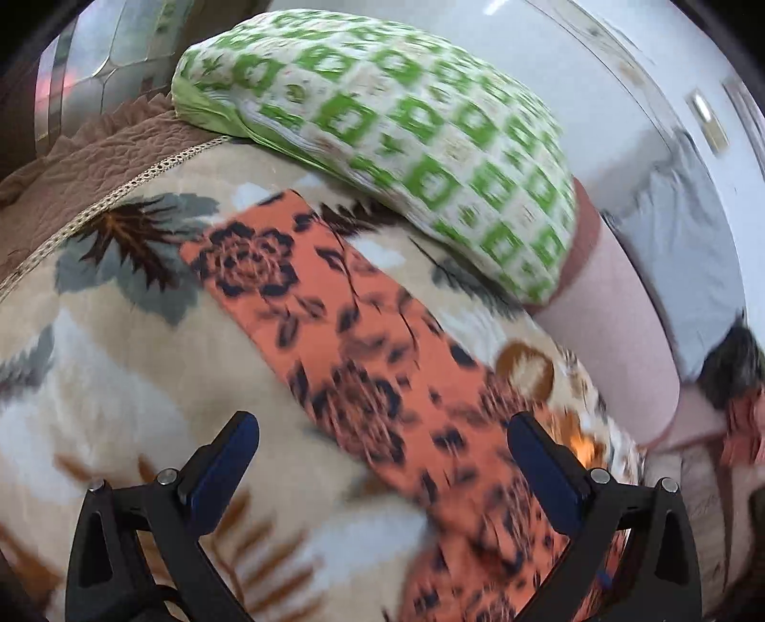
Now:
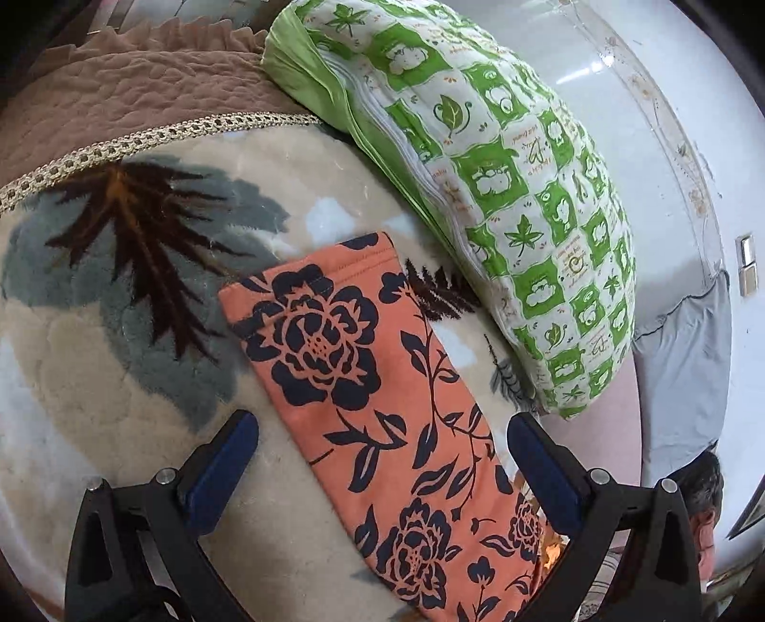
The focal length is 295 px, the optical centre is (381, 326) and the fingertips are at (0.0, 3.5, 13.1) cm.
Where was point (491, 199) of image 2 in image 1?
[353, 134]
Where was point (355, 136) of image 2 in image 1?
[252, 137]
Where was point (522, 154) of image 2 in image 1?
[362, 93]
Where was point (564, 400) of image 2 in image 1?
[524, 281]
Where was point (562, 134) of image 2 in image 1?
[404, 61]
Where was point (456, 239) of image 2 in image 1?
[347, 173]
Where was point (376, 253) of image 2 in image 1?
[285, 203]
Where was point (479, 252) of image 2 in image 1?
[365, 175]
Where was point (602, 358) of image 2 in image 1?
[536, 226]
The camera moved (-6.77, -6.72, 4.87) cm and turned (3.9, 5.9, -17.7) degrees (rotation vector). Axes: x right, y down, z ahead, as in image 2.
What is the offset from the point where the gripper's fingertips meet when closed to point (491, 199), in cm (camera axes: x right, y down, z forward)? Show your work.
Same point in image 1: (353, 134)
Lens distortion: too large to triangulate
Depth ≈ 16.4 cm
Right of the camera ≈ 7.0 cm
Down from the camera ≈ -8.0 cm
Offset = (right, down, depth) - fingertips = (7.0, -8.0, 16.4) - (0.0, 3.5, 13.1) = (7.0, -11.5, 3.3) cm
Would closing now pinch that exact spot? no
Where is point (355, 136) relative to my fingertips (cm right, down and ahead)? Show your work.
Same point in image 1: (252, 137)
Lens distortion: too large to triangulate
Depth ≈ 16.8 cm
Right of the camera ≈ -1.7 cm
Down from the camera ≈ -12.8 cm
Offset = (right, down, depth) - fingertips = (-1.7, -12.8, 16.8) - (0.0, 3.5, 13.1) = (-1.7, -16.3, 3.7) cm
Would closing now pinch that exact spot? no
